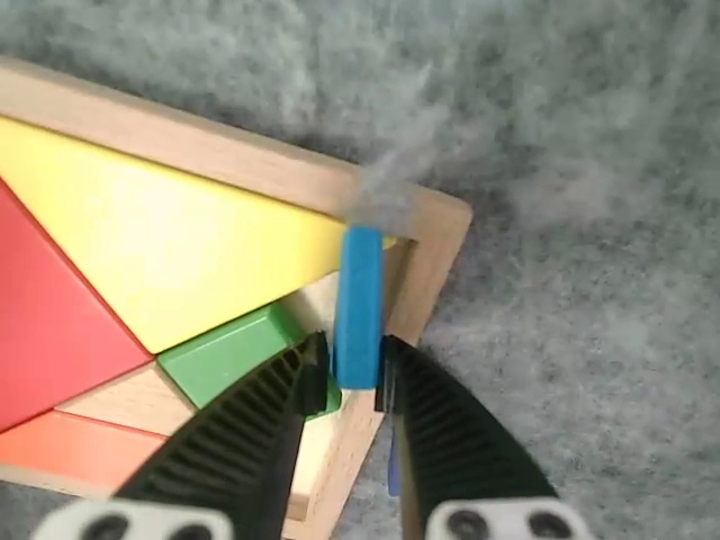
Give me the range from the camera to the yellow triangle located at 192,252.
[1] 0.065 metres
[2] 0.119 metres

2

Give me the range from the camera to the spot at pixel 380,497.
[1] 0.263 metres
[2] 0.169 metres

2

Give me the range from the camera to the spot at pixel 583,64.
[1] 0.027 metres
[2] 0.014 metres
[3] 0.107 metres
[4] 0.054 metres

3

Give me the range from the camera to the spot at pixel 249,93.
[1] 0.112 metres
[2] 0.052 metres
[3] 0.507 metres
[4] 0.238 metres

1

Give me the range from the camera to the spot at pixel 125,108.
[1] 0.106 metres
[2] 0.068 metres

1

